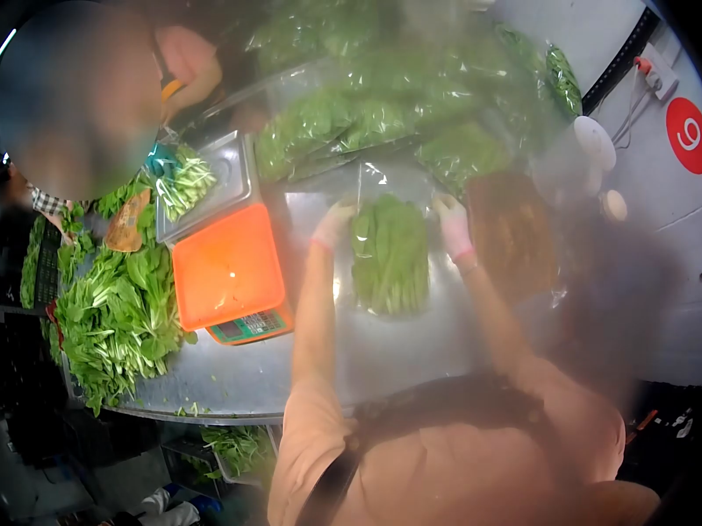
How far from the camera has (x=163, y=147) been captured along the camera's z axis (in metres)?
0.547

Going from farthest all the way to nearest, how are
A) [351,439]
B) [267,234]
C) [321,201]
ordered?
[321,201]
[267,234]
[351,439]

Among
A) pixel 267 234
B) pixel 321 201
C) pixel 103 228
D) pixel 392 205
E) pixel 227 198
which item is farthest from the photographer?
pixel 103 228

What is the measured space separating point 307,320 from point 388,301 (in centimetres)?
18.1

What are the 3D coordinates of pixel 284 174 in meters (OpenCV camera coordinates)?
(-0.161, -0.219, 0.630)

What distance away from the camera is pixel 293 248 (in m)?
0.677

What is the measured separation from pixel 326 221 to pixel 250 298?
0.728 ft

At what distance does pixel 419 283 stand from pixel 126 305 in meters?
0.758

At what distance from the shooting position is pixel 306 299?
0.460 meters

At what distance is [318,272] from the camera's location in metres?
0.485

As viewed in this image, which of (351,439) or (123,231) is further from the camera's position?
(123,231)

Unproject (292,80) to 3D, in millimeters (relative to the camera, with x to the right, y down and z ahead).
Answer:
(-179, -598, 720)

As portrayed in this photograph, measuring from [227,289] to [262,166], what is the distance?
0.324m

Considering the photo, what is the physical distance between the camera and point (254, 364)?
615 millimetres

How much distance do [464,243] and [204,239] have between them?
0.565 meters

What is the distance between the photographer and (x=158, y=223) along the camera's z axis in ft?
2.011

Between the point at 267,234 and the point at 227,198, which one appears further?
the point at 227,198

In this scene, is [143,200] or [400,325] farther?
[143,200]

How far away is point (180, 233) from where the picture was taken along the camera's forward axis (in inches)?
23.77

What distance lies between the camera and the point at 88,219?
870mm

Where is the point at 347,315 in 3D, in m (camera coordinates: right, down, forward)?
(-0.008, 0.126, 0.639)

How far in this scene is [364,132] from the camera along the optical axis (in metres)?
0.523

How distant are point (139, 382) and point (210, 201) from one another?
667mm
